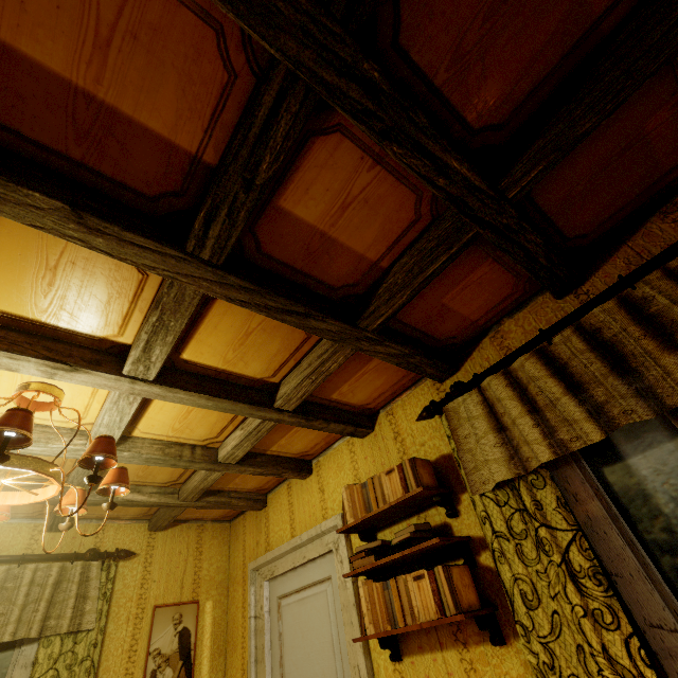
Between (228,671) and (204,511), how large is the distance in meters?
1.41

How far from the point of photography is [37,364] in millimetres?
1539

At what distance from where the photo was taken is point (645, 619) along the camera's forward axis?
4.06ft

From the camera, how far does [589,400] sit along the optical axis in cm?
141

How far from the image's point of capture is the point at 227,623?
11.3 ft

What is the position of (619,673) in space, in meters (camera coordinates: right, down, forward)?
(0.95, 1.13, 1.15)

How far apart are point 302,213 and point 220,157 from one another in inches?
13.6

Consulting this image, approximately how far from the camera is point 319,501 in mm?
2900

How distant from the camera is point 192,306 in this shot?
1.46 metres

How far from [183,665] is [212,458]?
6.98 feet

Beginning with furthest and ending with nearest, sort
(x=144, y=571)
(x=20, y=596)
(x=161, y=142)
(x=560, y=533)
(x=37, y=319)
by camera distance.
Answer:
1. (x=144, y=571)
2. (x=20, y=596)
3. (x=37, y=319)
4. (x=560, y=533)
5. (x=161, y=142)

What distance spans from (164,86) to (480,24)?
95 cm

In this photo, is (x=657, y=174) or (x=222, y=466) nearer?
(x=657, y=174)

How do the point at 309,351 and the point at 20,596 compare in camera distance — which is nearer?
the point at 309,351

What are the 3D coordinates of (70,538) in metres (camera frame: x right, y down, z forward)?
(-2.47, 1.84, 3.12)

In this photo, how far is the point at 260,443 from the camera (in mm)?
2740

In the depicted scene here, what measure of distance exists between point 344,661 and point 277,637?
898 millimetres

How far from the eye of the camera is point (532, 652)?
1360 millimetres

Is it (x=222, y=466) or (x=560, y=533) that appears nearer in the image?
(x=560, y=533)

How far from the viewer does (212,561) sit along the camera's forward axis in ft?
12.1

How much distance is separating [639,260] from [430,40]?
140cm

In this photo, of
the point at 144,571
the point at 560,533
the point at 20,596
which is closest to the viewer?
the point at 560,533

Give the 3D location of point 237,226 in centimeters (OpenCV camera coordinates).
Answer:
(-37, -41, 123)
